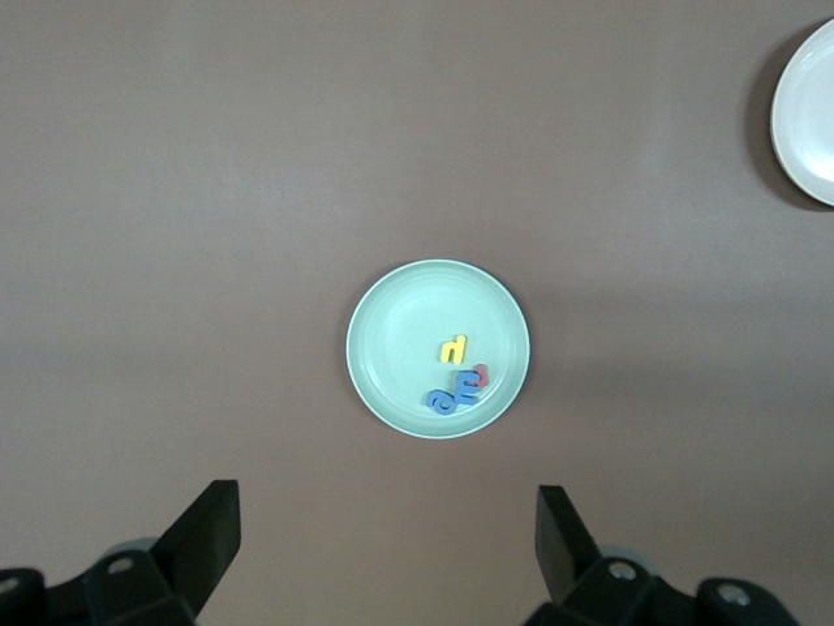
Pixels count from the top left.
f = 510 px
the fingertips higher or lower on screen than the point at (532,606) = higher
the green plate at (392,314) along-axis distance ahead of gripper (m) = 0.409
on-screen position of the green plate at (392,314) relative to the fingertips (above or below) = above
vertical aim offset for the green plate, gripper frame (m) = 0.031 up
